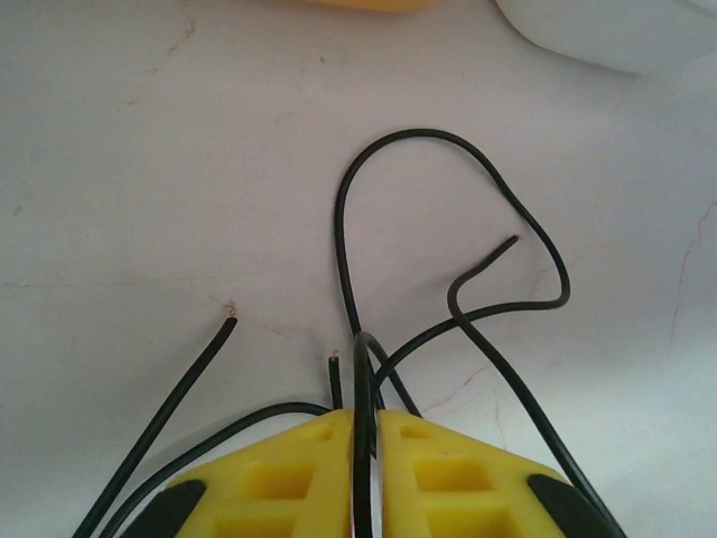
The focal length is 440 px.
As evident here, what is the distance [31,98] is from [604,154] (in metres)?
0.238

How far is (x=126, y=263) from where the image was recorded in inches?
4.80

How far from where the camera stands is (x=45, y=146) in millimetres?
116

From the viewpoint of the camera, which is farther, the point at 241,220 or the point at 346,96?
the point at 346,96

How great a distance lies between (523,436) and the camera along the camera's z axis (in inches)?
7.17

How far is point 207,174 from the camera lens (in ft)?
0.440

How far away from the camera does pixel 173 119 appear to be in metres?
0.131

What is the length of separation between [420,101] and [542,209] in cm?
7.5

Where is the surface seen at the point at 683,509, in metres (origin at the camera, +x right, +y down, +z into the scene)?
(0.169, 0.125, 0.227)

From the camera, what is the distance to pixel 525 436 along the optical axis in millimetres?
183

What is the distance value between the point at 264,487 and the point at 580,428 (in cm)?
17.5

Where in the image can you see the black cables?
(338,224)

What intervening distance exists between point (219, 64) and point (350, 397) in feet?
0.381

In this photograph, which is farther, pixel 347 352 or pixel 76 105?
pixel 347 352

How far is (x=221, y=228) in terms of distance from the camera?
0.441 ft

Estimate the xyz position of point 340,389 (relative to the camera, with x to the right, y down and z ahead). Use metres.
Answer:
(-0.006, 0.040, 0.145)

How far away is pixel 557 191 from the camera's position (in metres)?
0.204

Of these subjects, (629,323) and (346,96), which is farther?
(629,323)
